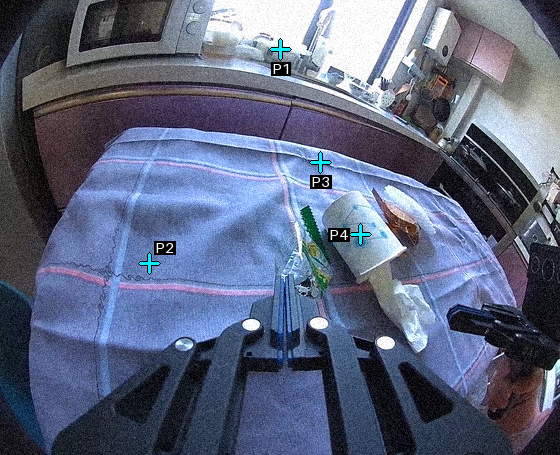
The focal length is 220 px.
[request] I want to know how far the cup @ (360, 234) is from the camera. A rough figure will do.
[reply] 7 inches
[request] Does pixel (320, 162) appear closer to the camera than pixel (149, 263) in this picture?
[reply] No
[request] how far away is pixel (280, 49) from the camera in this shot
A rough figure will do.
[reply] 31 inches
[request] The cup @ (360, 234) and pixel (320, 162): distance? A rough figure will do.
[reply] 7 inches
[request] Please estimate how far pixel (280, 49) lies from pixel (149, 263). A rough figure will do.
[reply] 44 inches
